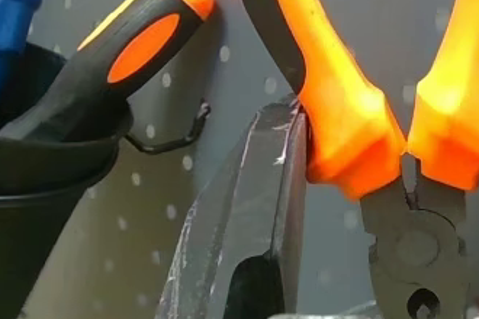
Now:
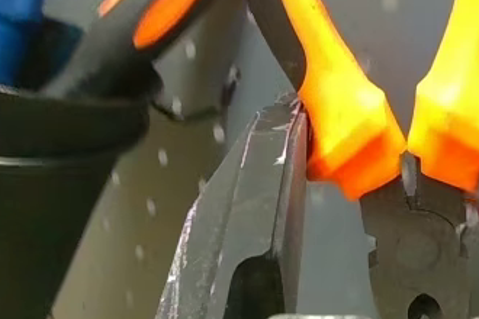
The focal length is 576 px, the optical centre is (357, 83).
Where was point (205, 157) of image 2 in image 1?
[176, 184]
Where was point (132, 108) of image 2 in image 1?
[99, 144]
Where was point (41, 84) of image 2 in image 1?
[18, 114]
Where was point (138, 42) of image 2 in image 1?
[112, 79]
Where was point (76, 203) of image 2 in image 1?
[41, 230]
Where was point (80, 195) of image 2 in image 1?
[45, 222]
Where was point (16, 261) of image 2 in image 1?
out of view
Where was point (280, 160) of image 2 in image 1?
on the gripper
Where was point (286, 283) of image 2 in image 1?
on the gripper
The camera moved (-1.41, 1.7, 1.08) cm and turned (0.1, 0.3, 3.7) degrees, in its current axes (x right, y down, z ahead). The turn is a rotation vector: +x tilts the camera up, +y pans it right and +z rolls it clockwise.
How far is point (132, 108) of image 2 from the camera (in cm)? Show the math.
Match in image 1: (99, 144)
Lens distortion: small
Without the rotation = (99, 144) rotated by (-0.1, -0.3, -3.7) degrees = (100, 162)
Shift in y = 162 − 108 = 54 px
Pixels from centre = 162 − 83 = 79 px
Depth = (focal length × move down − pixels from centre × move ahead) ÷ shift = (576 × 1.7 − 79 × 1.08) ÷ 54 = (979.2 − 85.32) ÷ 54 = 893.88 ÷ 54 = 16.6 cm
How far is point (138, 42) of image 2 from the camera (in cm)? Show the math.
Match in image 1: (112, 79)
Lens distortion: small
Without the rotation = (112, 79) rotated by (-0.1, -0.3, -3.7) degrees = (109, 96)
Shift in y = 96 − 42 = 54 px
Pixels from centre = 96 − 83 = 13 px
Depth = (focal length × move down − pixels from centre × move ahead) ÷ shift = (576 × 1.7 − 13 × 1.08) ÷ 54 = (979.2 − 14.04) ÷ 54 = 965.16 ÷ 54 = 17.9 cm
